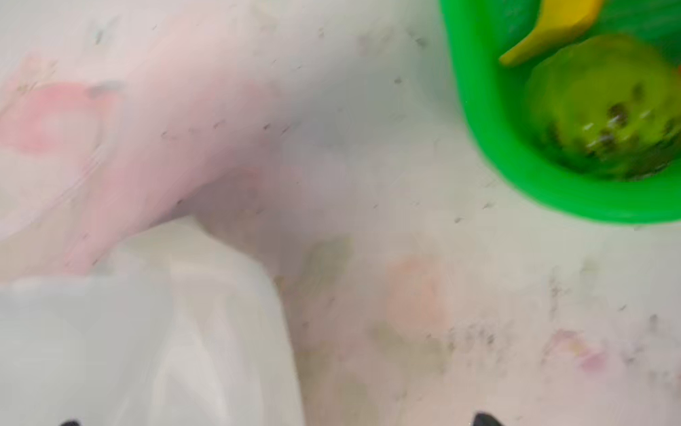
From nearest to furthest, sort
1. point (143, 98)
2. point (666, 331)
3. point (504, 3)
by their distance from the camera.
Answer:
point (666, 331) < point (504, 3) < point (143, 98)

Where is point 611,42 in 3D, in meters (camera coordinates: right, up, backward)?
(0.135, 0.083, -0.253)

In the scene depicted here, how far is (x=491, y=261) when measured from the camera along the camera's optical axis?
31.5cm

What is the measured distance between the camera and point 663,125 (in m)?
0.245

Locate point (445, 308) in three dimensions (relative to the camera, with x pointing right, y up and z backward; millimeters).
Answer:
(64, -56, -315)

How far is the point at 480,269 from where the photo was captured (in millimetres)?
315

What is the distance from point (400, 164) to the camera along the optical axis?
34.0 centimetres

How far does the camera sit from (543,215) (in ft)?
1.027

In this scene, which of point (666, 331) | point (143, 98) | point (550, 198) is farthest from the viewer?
point (143, 98)

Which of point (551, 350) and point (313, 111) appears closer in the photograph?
point (551, 350)

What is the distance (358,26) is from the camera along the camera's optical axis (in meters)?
0.369

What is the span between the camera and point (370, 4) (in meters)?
0.370

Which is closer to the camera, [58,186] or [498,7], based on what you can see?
[498,7]

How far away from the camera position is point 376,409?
31.3 centimetres

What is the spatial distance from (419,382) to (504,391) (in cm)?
4.8

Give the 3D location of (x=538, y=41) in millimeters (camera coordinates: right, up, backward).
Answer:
(123, 104, -309)

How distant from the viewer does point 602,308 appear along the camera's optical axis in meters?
0.297

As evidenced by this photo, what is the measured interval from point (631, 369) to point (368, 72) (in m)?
0.238

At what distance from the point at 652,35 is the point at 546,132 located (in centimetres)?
12.2

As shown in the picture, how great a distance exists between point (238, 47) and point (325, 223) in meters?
0.174

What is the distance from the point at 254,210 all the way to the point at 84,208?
0.178m

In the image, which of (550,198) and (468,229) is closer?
(550,198)

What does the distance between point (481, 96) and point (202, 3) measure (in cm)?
30.0
